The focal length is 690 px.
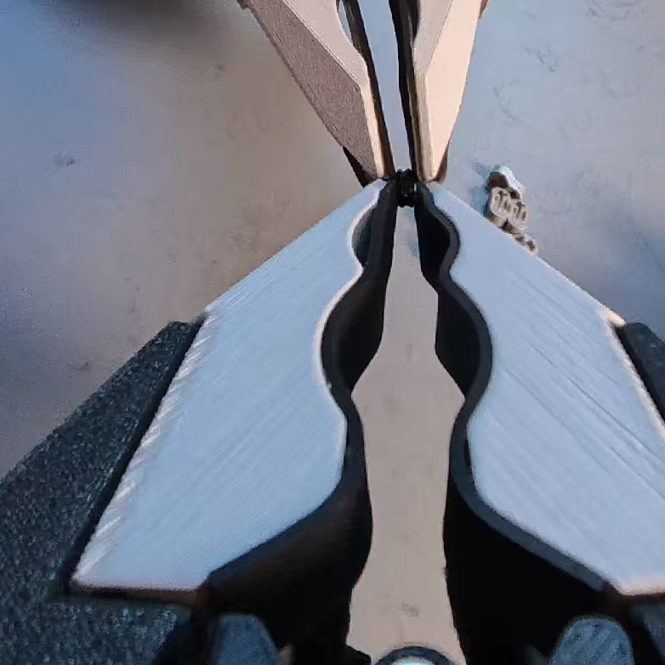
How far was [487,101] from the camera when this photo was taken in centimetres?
27.5

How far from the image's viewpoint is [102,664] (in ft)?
0.209

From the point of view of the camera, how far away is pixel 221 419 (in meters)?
0.085

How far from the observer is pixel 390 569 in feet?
0.648

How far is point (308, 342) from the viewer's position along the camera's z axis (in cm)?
9.5

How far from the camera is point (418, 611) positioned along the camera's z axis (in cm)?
19.5

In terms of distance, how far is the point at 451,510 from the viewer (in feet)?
0.264
